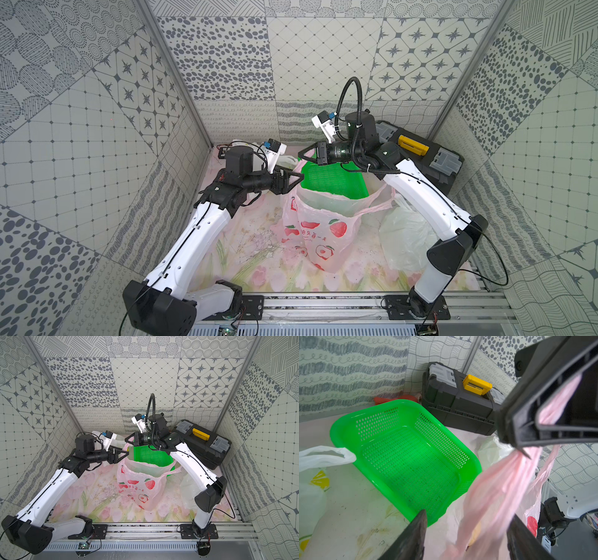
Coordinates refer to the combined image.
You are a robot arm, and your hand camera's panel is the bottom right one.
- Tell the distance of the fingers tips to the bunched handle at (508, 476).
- 4.9 centimetres
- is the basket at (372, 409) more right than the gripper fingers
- nope
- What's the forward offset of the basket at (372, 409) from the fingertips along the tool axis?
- 30.5 centimetres
